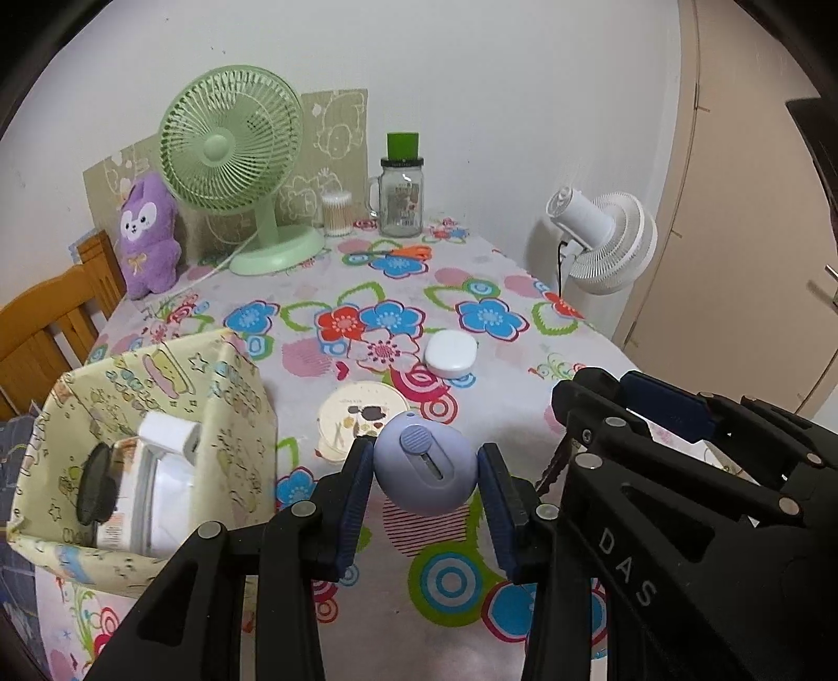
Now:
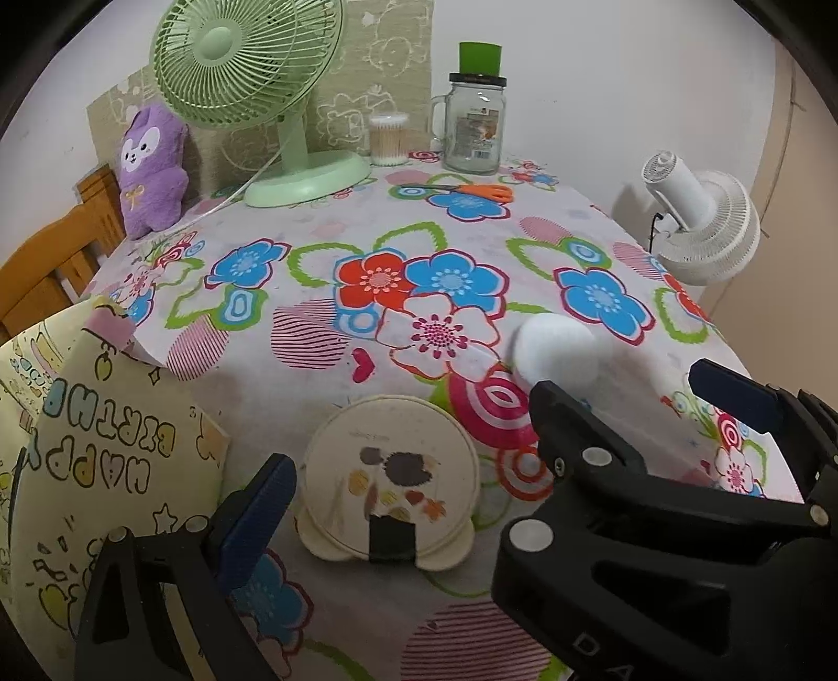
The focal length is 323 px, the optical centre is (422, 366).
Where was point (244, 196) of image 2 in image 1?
[230, 266]
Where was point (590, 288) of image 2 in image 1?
[481, 312]
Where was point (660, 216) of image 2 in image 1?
[565, 243]
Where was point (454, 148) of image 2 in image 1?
[387, 218]
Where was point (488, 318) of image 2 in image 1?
[412, 339]
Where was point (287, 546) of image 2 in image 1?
[312, 464]
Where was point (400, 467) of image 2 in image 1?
[369, 412]
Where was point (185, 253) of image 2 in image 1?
[193, 311]
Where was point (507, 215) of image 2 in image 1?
[426, 270]
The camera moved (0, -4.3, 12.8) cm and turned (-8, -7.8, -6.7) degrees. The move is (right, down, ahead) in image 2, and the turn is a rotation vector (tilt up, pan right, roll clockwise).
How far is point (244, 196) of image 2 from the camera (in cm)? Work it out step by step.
Same point in image 1: (230, 266)
Lens distortion: too large to triangulate
Estimated depth ≈ 33.2 cm
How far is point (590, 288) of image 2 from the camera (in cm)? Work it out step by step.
Same point in image 1: (481, 312)
Lens distortion: too large to triangulate
Estimated depth ≈ 21.4 cm
